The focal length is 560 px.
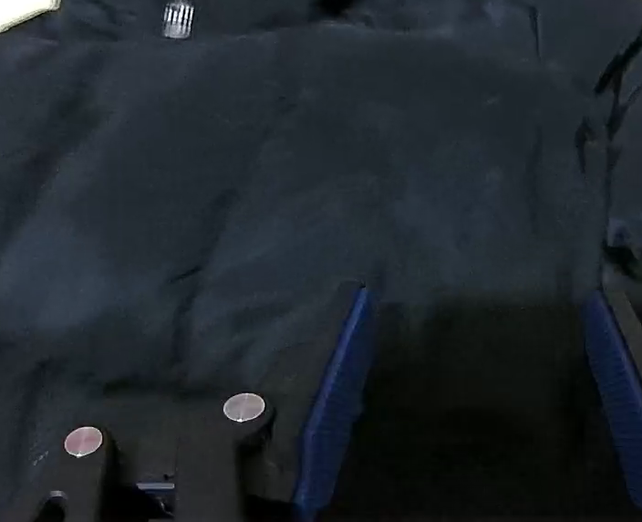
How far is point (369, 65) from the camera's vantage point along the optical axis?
0.185m

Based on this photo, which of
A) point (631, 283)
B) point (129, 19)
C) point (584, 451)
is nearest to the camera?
point (584, 451)

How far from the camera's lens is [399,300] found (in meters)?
0.148

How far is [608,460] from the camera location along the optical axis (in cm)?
11.4

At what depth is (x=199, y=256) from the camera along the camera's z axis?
6.65 inches

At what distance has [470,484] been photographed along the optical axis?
0.120 meters

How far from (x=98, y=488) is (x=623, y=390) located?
7.7cm

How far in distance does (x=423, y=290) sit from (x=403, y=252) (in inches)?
0.50

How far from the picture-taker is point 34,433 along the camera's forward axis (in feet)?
0.513

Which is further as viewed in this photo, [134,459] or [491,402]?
[491,402]

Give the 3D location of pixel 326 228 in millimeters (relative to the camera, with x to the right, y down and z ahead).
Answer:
(2, -9, 162)

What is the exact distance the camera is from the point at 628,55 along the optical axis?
0.177 m

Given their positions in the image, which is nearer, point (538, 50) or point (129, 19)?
point (538, 50)

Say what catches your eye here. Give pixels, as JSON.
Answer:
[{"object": "black padded jacket", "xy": [301, 167]}]

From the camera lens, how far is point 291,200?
16.9cm

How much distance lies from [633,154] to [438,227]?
0.217 ft

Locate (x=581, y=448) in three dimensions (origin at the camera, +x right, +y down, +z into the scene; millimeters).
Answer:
(57, 46, 117)

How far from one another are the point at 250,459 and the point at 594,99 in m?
0.163
